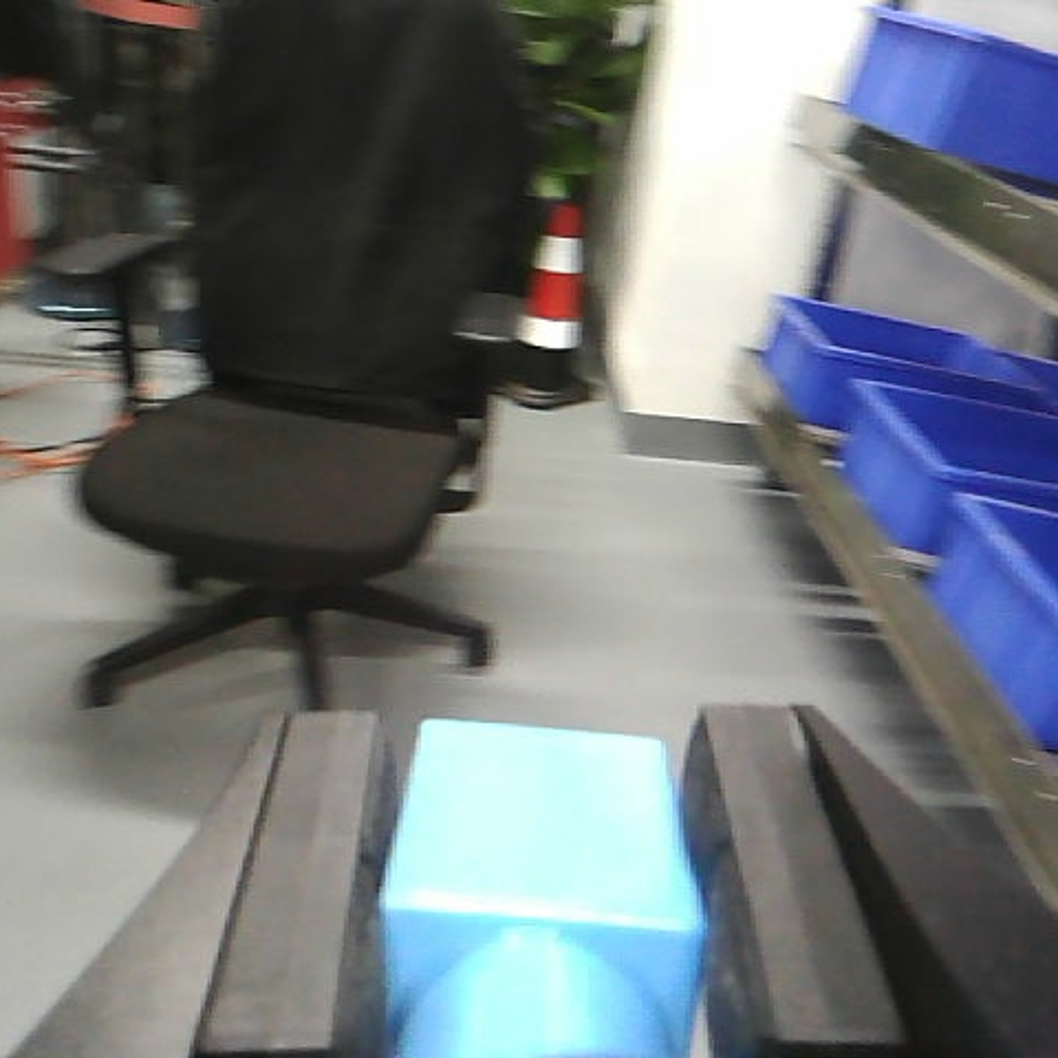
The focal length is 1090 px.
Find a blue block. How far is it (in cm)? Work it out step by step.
Pixel: (543, 904)
Opposite edges: (384, 889), (695, 889)
Size in the image = 695 - 384 = 311 px
Actual size: about 2.7 cm
Distance from the camera = focal length * actual size / size in the image = 1090 * 2.7 / 311 = 9.5 cm
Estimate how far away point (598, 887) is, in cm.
9.8
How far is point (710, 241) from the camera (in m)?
2.34
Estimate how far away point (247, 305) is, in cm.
172.3
